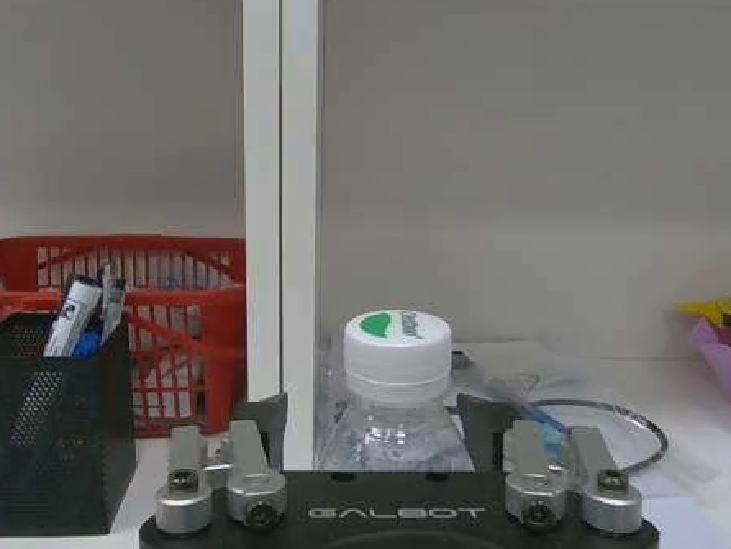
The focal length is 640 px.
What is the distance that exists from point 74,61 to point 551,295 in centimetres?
48.4

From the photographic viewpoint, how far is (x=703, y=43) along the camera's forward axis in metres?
0.564

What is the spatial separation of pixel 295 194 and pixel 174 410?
8.05 inches

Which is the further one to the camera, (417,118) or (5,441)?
(417,118)

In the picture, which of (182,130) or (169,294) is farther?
(182,130)

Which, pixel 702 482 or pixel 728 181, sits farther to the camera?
pixel 728 181

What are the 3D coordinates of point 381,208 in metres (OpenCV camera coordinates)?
(0.014, -0.061, 0.593)

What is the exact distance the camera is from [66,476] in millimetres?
338

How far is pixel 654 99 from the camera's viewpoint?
57.5 cm

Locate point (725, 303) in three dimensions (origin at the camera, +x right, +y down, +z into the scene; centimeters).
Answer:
(31.7, 2.6, 57.4)

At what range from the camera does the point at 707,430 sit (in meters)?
0.504

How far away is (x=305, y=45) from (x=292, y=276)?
12.3 cm

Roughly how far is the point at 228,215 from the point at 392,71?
196mm

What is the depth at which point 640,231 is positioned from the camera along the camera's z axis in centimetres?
60.8

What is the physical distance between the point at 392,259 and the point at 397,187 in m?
0.068

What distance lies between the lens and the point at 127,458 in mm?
397

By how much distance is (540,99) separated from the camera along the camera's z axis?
1.876 feet

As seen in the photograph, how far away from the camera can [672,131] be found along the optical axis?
0.584 m

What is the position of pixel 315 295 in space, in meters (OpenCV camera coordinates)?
(-0.029, 0.012, 0.370)

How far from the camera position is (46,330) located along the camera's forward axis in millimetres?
389

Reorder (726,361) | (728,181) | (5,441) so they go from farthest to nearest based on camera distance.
(728,181) > (726,361) > (5,441)

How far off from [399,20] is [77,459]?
1.386 ft

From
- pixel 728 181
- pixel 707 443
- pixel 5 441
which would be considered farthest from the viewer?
pixel 728 181
